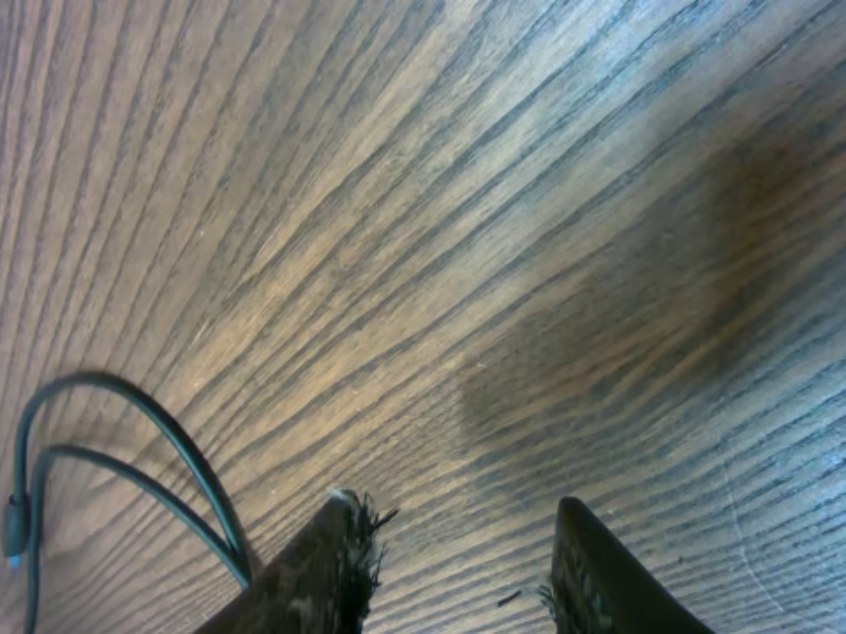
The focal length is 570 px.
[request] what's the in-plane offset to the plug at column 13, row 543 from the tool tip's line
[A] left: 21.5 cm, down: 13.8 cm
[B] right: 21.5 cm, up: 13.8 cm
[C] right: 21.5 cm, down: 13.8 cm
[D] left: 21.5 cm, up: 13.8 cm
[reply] A
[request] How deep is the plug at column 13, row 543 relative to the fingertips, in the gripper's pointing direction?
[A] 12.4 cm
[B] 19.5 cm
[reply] A
